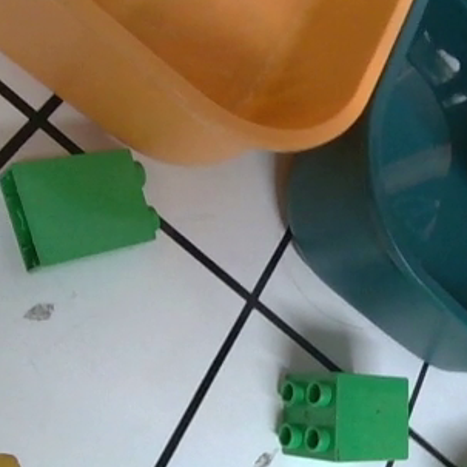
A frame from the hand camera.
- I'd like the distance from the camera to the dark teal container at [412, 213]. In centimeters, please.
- approximately 30.7cm
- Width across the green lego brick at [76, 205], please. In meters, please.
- approximately 0.040m
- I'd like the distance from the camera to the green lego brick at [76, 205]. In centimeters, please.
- approximately 18.6cm
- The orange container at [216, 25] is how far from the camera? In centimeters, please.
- approximately 24.5cm
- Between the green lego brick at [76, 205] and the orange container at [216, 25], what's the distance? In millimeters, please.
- approximately 104mm
